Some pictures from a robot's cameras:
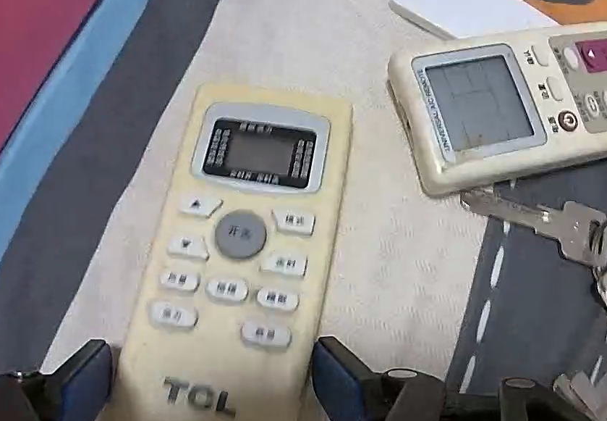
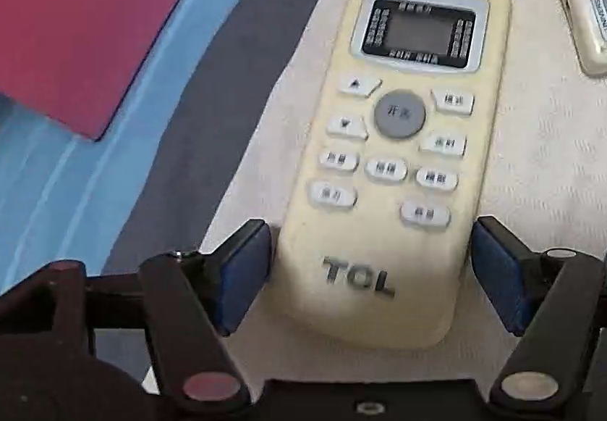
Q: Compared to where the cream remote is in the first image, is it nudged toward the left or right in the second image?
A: Right.
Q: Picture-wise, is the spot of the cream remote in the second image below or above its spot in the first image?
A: Above.
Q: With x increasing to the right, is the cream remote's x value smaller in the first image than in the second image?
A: Yes.
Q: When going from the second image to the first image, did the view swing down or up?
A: Up.
